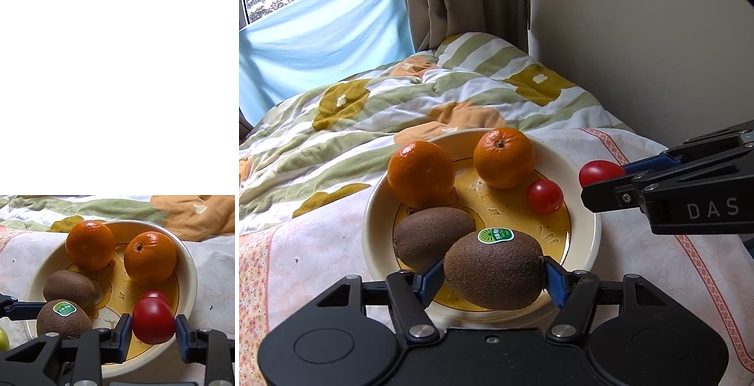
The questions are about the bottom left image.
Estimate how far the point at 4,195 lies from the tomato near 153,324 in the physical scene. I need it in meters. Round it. 1.19
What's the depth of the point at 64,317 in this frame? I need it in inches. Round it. 8
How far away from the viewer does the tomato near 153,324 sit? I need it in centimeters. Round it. 13
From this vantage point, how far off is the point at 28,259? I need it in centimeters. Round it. 36
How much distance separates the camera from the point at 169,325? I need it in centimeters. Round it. 13
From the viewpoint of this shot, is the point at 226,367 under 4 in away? Yes
